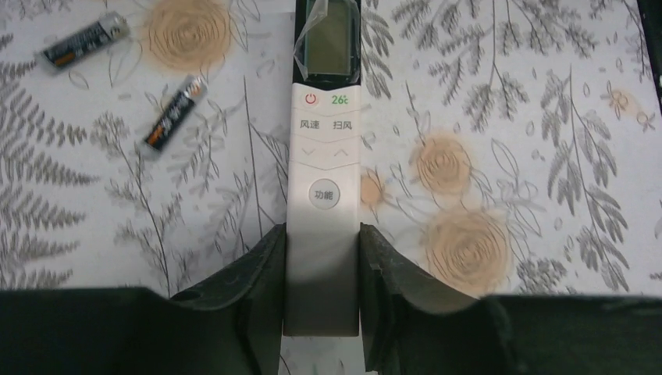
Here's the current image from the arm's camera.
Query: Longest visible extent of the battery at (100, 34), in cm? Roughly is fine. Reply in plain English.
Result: The length of the battery at (100, 34) is about 4 centimeters.
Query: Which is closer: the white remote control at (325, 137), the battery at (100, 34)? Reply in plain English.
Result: Of the white remote control at (325, 137) and the battery at (100, 34), nearest the camera position is the white remote control.
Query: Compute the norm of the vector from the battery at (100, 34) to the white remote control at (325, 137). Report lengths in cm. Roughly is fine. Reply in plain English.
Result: The distance separating the battery at (100, 34) and the white remote control at (325, 137) is roughly 12 centimeters.
